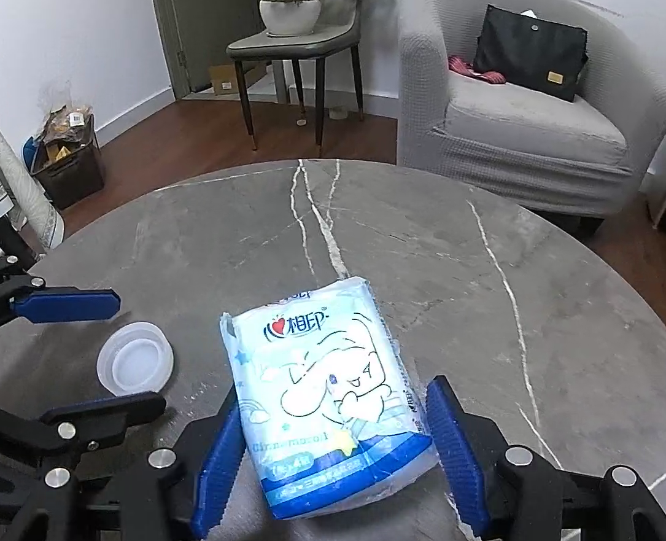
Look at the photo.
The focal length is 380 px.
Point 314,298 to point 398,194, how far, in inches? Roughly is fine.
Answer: 6
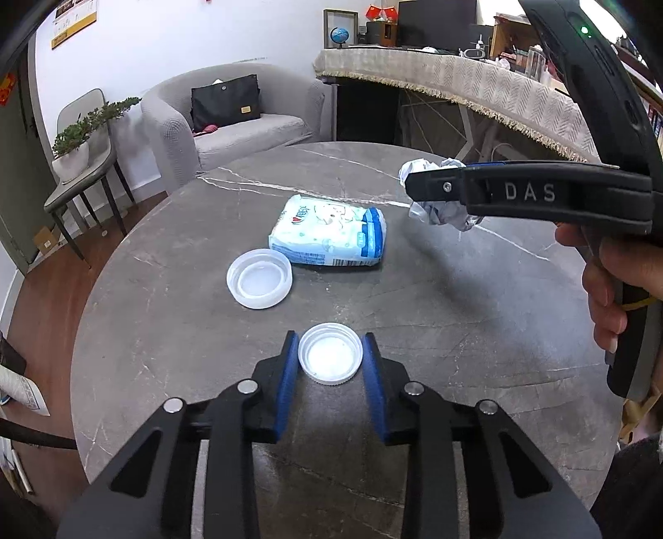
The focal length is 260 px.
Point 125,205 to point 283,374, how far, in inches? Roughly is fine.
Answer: 68
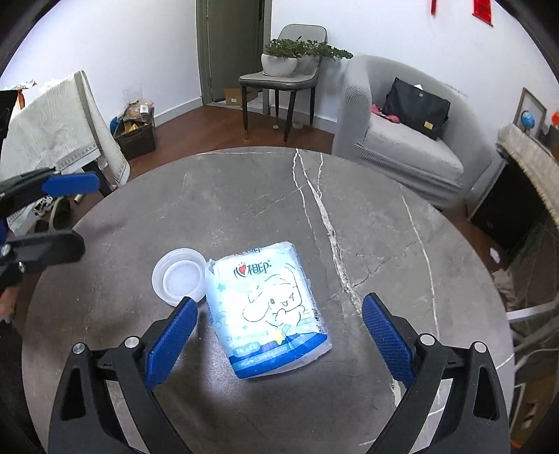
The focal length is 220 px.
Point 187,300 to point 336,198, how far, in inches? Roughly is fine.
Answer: 6
